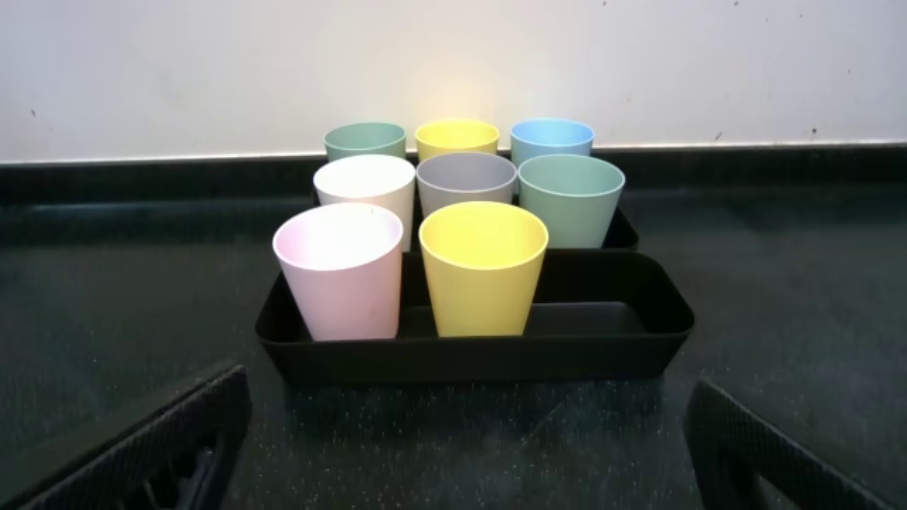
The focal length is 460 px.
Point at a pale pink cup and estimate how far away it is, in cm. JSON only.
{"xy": [337, 241], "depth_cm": 30.5}
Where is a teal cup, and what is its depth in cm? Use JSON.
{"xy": [581, 174], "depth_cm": 40.0}
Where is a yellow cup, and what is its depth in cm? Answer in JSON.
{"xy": [483, 238], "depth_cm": 30.1}
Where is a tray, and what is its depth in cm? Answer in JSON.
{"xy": [638, 309], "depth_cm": 33.0}
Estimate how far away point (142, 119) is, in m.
0.49
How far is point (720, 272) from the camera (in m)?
0.37
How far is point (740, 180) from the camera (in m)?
0.49
